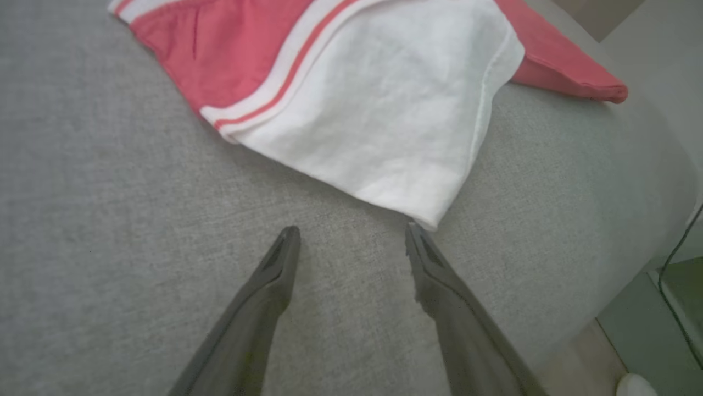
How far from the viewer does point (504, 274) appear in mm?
152

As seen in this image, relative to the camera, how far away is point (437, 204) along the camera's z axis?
116 millimetres

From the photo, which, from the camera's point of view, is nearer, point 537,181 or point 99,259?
point 99,259

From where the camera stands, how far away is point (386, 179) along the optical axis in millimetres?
117

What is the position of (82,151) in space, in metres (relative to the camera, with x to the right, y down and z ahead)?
(-0.103, -0.023, 0.099)

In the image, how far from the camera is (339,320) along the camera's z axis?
111 mm

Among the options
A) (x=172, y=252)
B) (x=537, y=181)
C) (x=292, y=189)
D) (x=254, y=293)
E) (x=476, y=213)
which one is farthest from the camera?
(x=537, y=181)

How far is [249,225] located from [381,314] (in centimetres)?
6.9

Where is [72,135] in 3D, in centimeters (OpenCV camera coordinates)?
(-10.9, -2.9, 10.0)

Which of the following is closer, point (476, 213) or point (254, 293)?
point (254, 293)

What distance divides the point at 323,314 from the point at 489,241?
105 mm

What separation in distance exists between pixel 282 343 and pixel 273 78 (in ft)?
0.347

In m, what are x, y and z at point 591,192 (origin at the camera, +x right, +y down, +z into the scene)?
(0.198, -0.014, 0.216)

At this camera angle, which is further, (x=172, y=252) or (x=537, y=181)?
(x=537, y=181)

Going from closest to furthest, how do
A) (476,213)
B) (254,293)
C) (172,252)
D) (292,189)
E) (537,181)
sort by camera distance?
1. (254,293)
2. (172,252)
3. (292,189)
4. (476,213)
5. (537,181)

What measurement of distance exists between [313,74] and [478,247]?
12.3 cm

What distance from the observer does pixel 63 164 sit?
0.095m

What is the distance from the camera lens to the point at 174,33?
120mm

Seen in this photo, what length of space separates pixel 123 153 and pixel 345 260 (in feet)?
0.329

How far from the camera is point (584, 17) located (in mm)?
576

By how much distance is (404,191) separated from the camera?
0.116 m

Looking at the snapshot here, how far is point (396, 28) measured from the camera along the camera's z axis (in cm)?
10.9

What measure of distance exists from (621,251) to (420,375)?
8.50 inches
